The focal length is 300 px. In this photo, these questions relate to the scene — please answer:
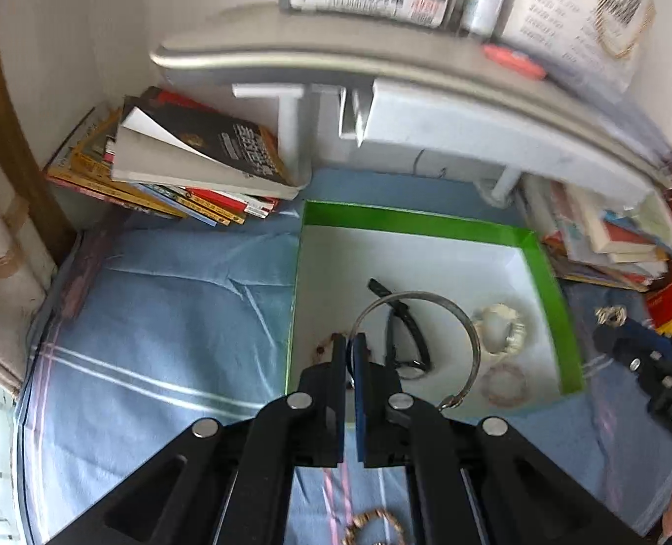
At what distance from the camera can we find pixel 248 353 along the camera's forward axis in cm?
27.3

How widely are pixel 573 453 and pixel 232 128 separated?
1.940ft

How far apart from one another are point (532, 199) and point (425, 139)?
0.410 metres

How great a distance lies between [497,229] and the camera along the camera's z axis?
315 millimetres

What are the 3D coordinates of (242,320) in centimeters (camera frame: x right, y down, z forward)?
(-9.3, 4.8, 29.1)

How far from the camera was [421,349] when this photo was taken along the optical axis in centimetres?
27.6

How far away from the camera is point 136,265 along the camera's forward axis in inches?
12.06

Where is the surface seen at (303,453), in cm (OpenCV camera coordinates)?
(-0.9, 4.6, 6.7)

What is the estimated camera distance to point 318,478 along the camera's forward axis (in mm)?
216

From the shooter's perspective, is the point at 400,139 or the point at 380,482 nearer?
the point at 400,139

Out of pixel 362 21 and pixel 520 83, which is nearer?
pixel 520 83

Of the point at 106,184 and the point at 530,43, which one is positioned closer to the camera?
the point at 530,43

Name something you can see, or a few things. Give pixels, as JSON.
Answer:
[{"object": "thin metal ring", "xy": [465, 325]}]

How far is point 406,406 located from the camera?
0.075 m

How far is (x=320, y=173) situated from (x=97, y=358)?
394mm

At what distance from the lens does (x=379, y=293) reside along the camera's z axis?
311mm

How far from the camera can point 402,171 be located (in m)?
0.492

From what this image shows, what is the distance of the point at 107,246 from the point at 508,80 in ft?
1.476
